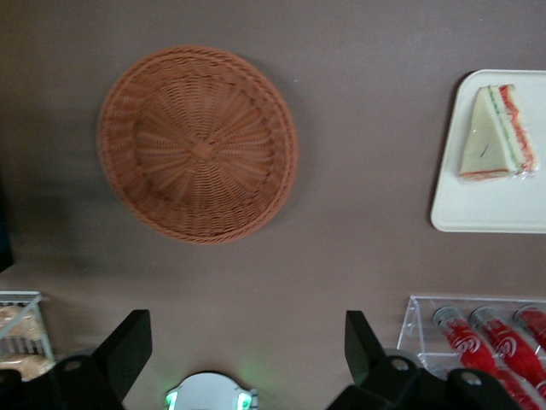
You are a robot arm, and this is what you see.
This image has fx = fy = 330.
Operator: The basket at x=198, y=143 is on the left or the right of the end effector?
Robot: The basket at x=198, y=143? left.
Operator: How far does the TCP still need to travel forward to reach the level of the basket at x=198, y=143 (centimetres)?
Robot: That'd be 38.1 centimetres.
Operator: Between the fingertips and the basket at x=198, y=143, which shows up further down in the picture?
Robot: The fingertips are further down in the picture.
